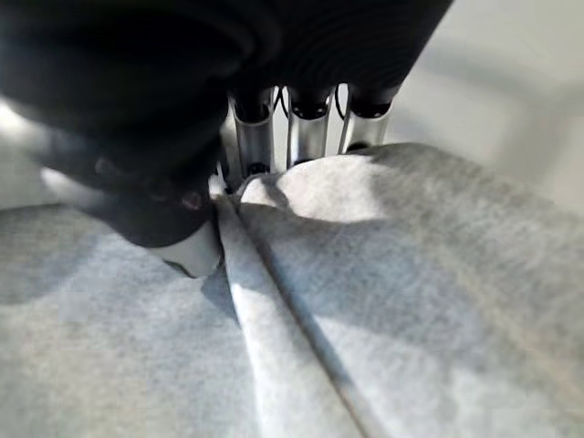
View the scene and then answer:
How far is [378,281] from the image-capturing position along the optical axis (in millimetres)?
86

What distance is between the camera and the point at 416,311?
80 mm

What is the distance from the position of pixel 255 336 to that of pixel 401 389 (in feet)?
0.13

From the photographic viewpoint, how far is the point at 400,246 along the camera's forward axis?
90 millimetres

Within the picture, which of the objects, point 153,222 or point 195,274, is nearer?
point 153,222

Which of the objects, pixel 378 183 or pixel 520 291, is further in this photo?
pixel 378 183

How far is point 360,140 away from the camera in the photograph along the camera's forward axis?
0.12m

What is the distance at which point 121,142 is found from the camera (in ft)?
0.17

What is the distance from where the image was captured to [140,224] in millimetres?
70

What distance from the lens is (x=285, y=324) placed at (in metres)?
0.08

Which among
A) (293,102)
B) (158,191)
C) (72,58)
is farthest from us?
(293,102)

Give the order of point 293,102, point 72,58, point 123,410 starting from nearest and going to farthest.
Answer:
point 72,58 < point 123,410 < point 293,102

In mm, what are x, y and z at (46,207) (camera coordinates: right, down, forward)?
(-113, -12, 141)

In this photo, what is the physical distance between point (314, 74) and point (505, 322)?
0.268ft

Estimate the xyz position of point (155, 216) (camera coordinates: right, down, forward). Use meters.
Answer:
(-0.029, -0.004, 0.069)

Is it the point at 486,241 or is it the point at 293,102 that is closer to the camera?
the point at 486,241

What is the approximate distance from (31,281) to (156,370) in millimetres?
72

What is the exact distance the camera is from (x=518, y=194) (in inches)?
3.74

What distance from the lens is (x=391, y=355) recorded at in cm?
7.5

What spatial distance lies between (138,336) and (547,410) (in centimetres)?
11.7

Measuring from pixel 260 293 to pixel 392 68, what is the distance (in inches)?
2.84

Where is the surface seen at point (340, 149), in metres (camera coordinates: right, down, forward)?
(0.029, -0.039, 0.136)

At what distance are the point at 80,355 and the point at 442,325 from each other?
0.379ft
